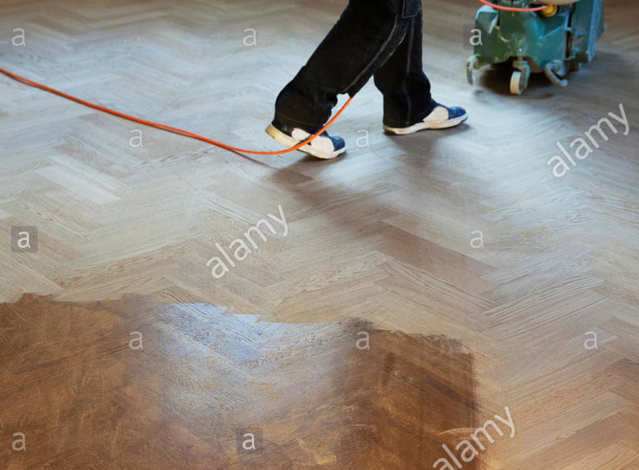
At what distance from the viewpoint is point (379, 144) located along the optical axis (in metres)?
3.11

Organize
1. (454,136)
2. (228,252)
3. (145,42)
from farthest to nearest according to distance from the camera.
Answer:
(145,42), (454,136), (228,252)

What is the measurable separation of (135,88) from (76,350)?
1.63 meters

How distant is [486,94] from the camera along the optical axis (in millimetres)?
3425

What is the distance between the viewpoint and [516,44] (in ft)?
10.9

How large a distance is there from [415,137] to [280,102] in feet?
1.57

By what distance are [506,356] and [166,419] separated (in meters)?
0.77

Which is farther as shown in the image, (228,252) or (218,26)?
(218,26)

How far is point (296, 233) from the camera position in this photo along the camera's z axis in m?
2.60

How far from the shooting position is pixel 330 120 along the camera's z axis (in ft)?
10.2

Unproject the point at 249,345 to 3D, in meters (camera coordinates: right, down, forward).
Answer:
(-0.16, 0.26, 2.16)

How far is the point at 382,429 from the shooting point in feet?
6.24

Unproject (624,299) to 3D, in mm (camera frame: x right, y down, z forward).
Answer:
(752, 158, 2273)

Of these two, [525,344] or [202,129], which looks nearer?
[525,344]

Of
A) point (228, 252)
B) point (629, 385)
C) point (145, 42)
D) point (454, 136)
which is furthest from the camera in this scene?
point (145, 42)

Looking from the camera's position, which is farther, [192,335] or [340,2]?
[340,2]

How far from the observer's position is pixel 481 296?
90.7 inches

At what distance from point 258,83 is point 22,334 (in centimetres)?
164

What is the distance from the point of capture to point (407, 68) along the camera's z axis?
10.0 ft

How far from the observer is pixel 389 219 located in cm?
265

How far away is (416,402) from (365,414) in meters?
0.11

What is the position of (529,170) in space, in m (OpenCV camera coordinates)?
(0.65, -0.20, 2.89)

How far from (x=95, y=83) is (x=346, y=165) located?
1.19 m
